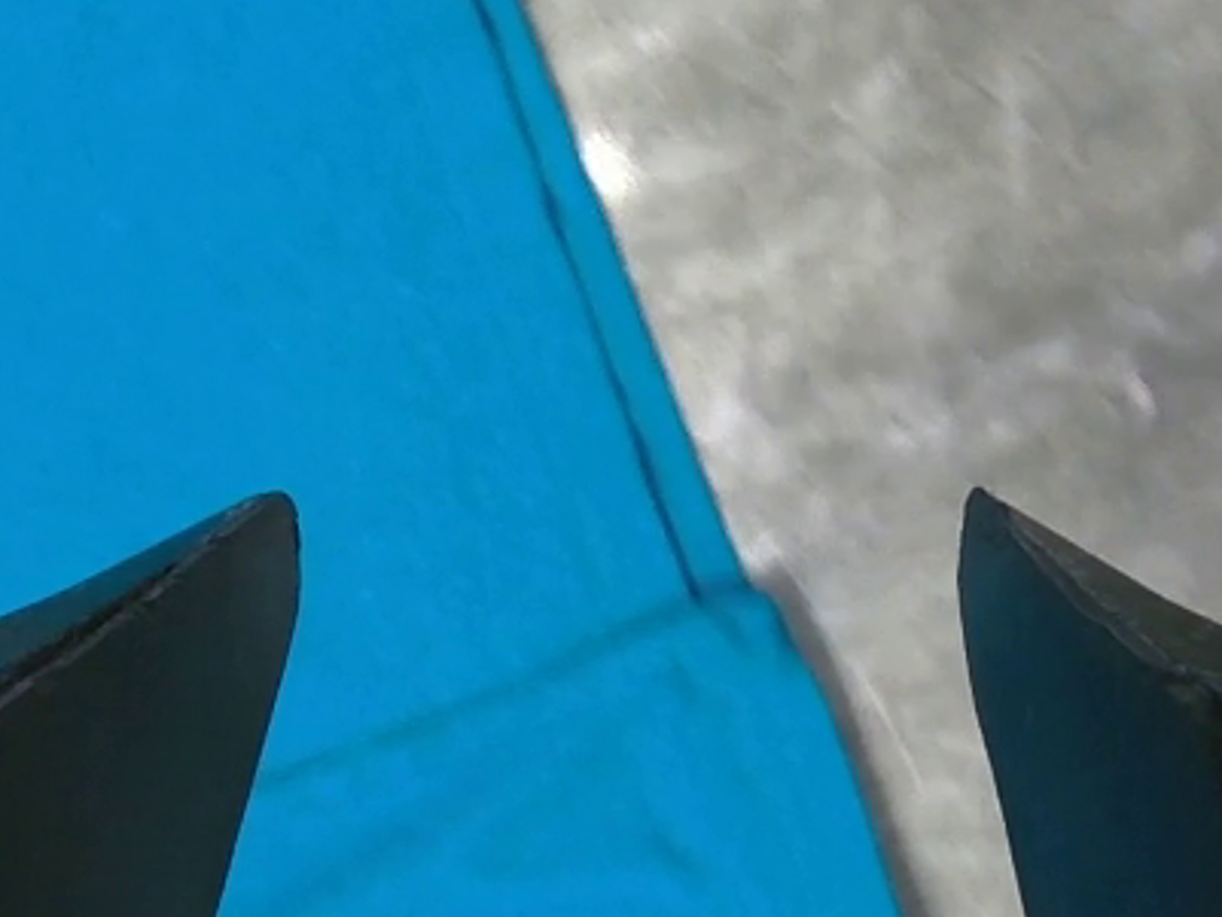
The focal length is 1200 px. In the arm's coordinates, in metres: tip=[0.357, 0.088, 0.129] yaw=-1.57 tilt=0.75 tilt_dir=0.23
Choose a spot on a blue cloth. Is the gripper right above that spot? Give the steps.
Blue cloth: at (129, 187)
Going straight down, the gripper lands at: (757, 381)
Error right in the image ≈ -0.149 m
Error up in the image ≈ 0.043 m
Image right, in the arm's axes = (cos(yaw), sin(yaw)) = (cos(-1.57), sin(-1.57)) = (0.001, -1.000)
Image up, in the arm's axes = (-sin(yaw), cos(yaw)) = (1.000, 0.001)
Move = error right · image right + error up · image up = -0.149 · (0.001, -1.000) + 0.043 · (1.000, 0.001) = (0.043, 0.149) m
Goal = tip + move = (0.357, 0.088) + (0.043, 0.149) = (0.400, 0.237) m
Length of the move = √(0.043² + 0.149²) = 0.155 m
Lined up (within 0.02 m)? 0.155 ≥ 0.02, so no
